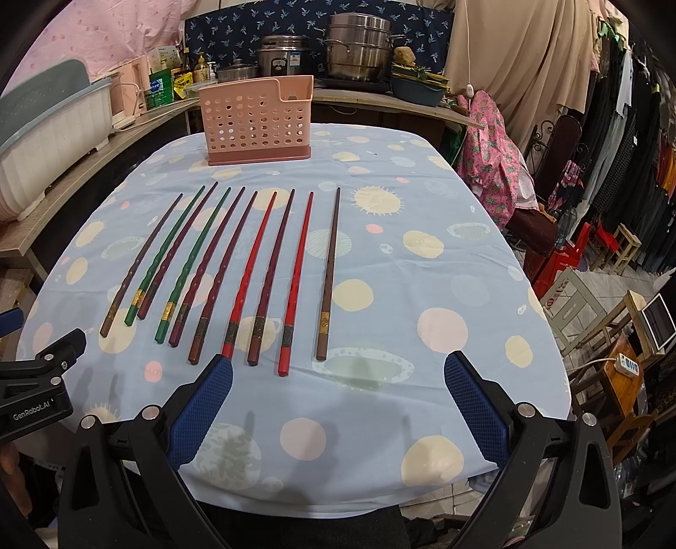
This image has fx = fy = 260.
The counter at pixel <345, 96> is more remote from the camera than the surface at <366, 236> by 48 centimeters.
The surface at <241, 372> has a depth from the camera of 17 centimeters.
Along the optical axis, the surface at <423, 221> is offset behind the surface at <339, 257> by 5 centimeters.
